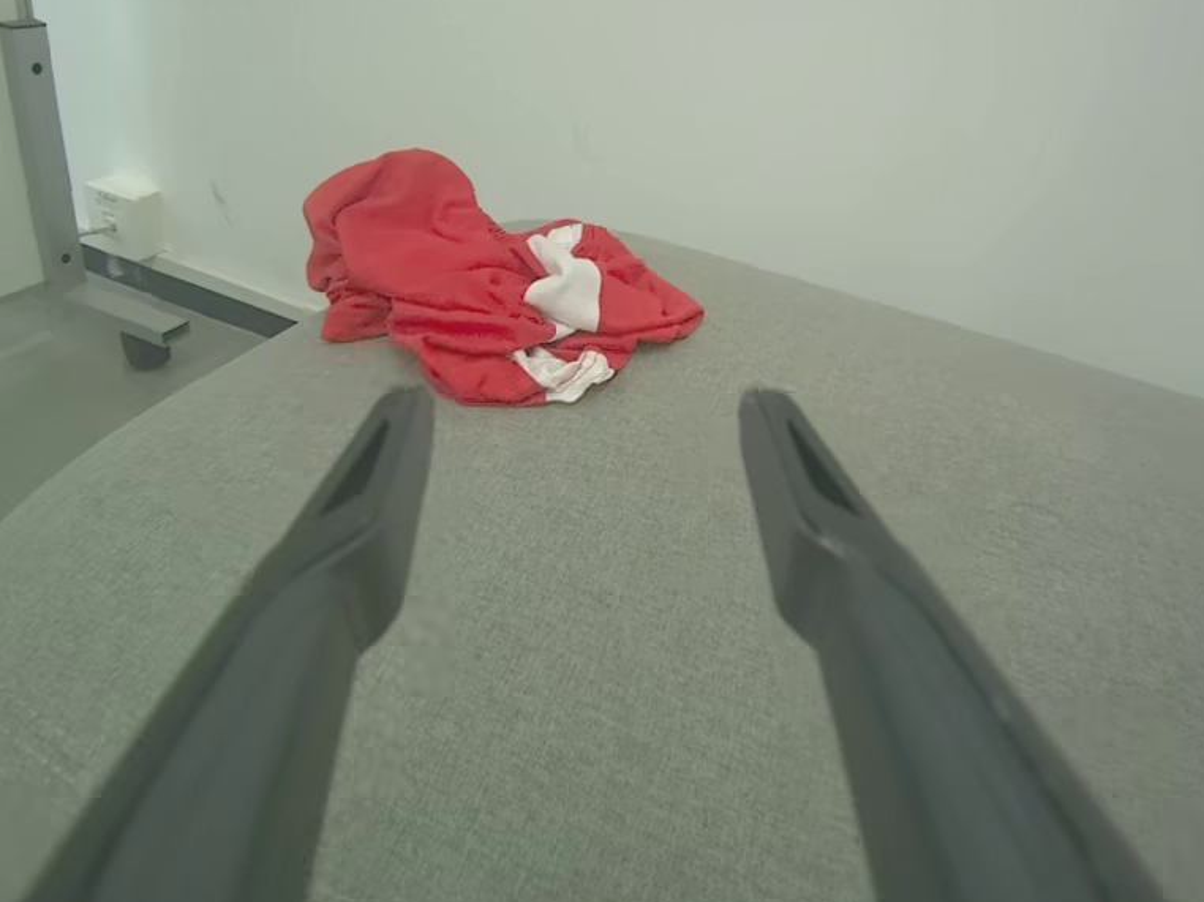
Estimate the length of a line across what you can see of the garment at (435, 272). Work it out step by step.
Real span ≈ 19.7 cm
Opposite edges: (303, 213), (629, 358)
Span in the image = √((629 − 303)² + (358 − 213)²) = 357 px
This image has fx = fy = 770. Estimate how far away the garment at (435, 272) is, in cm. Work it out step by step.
Distance from the camera = focal length × real span / span in the image = 770 × 19.7 / 357 = 42.5 cm
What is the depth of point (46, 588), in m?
0.26
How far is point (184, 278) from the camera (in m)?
1.00
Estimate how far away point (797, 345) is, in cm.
43.0
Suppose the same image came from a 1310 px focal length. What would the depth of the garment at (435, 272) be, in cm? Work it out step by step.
Distance from the camera = focal length × real span / span in the image = 1310 × 19.7 / 357 = 72.3 cm
